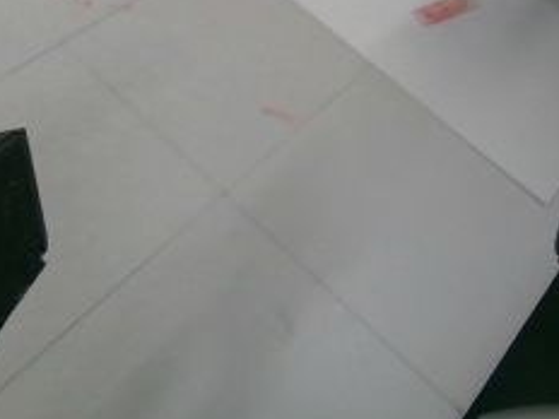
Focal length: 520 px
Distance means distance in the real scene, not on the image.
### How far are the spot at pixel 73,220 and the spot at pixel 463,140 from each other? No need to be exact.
15 centimetres.

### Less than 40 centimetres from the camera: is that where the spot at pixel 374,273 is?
Yes.

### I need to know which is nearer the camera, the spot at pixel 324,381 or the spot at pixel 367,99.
The spot at pixel 324,381.

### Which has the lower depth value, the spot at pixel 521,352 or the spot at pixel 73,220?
The spot at pixel 73,220.

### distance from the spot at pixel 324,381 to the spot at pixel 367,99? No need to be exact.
11 centimetres.

